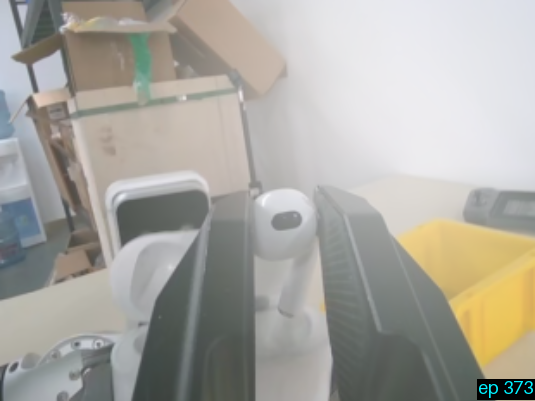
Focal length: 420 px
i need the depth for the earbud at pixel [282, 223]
About 9.3 cm

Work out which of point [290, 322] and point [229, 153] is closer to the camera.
Point [290, 322]

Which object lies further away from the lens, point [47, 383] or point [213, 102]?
Point [213, 102]

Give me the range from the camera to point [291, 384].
About 10.5 cm

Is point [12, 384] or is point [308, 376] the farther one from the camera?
Point [12, 384]

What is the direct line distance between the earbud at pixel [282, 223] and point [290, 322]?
About 3.0 cm

